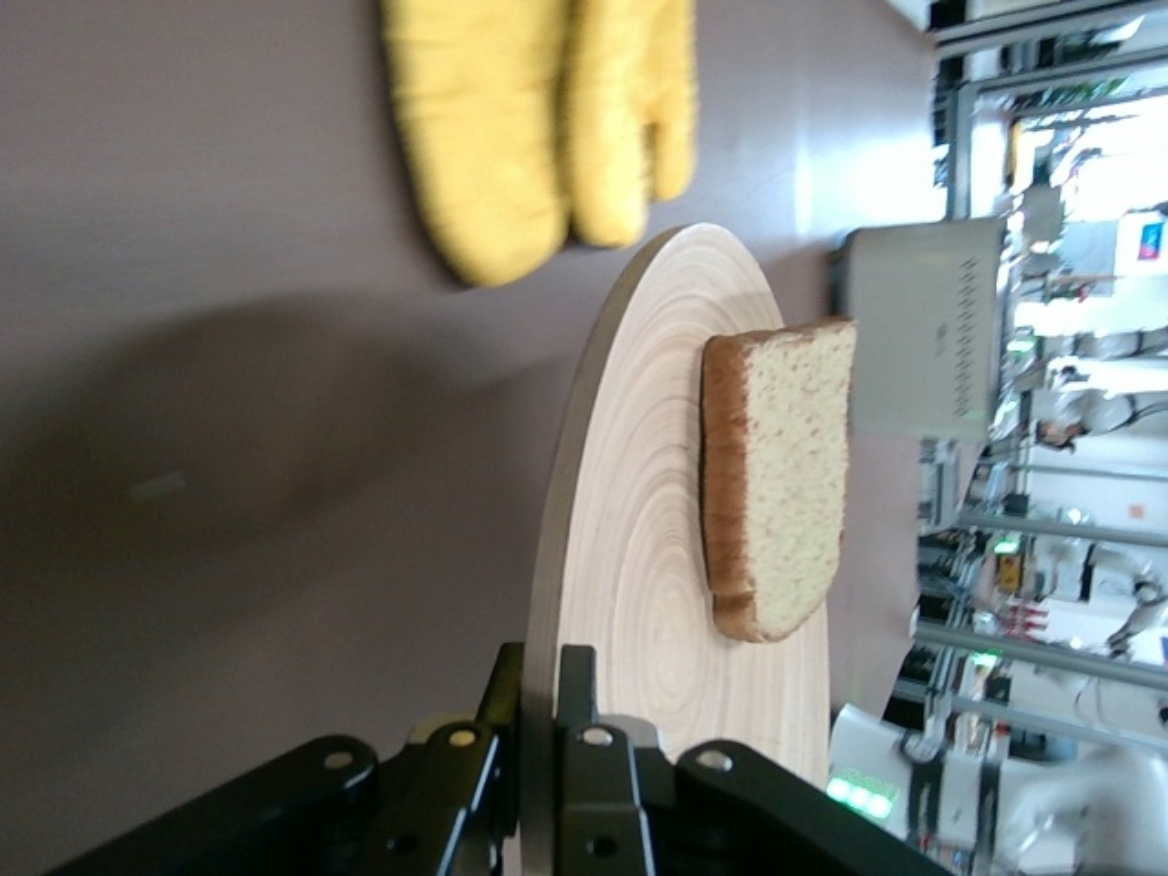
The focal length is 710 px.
The bread at (772,384), length end to end in m? A rough figure will do. Answer in JSON. -> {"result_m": 0.11}
How far away from the viewer does the bread at (772,384) sit in m? A rough figure will do. Answer in JSON. -> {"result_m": 0.24}
